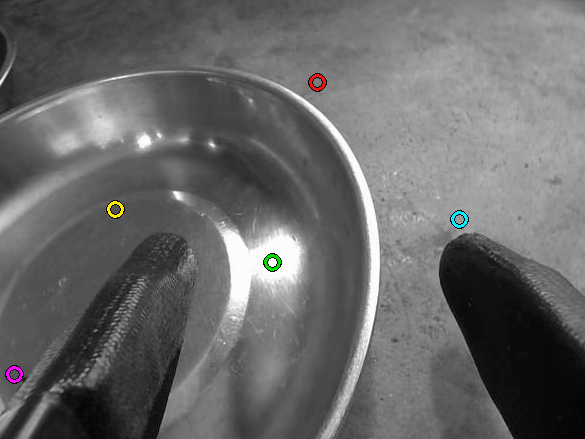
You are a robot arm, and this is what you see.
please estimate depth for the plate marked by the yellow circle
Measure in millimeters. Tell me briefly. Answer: 173mm, roughly.
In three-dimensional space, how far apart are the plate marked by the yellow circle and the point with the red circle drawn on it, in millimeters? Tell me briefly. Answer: Around 116mm.
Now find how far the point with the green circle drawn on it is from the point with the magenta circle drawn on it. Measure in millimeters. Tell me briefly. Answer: Just about 96mm.
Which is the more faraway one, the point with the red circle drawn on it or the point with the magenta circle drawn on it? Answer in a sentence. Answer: The point with the red circle drawn on it lies farther out.
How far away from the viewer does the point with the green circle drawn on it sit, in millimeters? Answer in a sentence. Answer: The point with the green circle drawn on it sits about 143mm away.
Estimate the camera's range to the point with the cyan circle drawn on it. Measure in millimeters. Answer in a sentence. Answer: It's about 143mm away.
